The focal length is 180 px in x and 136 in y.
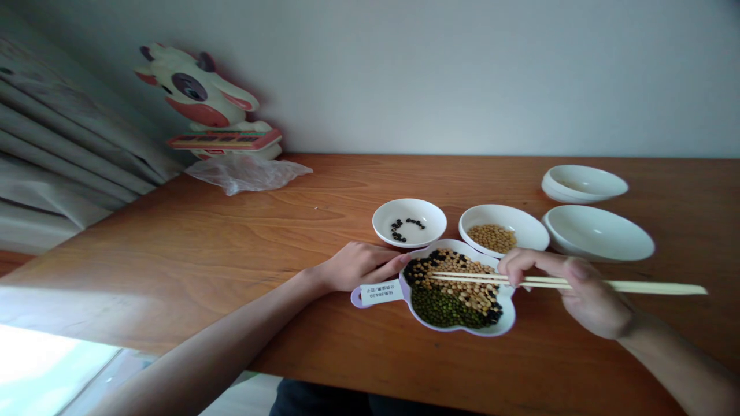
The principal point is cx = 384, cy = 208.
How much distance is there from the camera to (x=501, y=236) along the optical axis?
30.1 cm

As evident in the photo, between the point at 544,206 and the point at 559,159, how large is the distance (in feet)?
0.773

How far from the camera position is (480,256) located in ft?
0.848

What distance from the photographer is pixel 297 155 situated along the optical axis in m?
0.555

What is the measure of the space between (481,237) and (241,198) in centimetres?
53.6

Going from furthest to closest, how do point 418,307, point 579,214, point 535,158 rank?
point 535,158 > point 579,214 > point 418,307

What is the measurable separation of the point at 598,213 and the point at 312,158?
2.116 ft

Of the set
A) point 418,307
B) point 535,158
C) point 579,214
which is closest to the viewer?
point 418,307

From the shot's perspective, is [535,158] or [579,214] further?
[535,158]

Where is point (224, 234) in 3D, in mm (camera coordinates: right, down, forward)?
(-314, 68, 353)

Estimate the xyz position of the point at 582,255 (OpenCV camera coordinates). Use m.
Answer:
(0.268, 0.083, 0.242)

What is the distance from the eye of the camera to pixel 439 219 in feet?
0.951

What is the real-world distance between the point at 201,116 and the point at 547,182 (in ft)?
2.628

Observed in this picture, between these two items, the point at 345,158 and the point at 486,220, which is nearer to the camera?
the point at 486,220

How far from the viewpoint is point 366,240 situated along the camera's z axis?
32.3 cm

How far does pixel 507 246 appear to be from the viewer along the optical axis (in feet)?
0.944

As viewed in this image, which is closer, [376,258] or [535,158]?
[376,258]

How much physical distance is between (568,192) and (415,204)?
288 mm

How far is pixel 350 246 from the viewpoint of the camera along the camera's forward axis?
0.878 ft

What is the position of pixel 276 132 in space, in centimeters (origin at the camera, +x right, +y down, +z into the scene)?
(-29.6, -27.9, 49.2)

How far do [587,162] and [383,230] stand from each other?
588 millimetres

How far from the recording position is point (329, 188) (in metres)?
0.437

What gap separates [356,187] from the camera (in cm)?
43.4
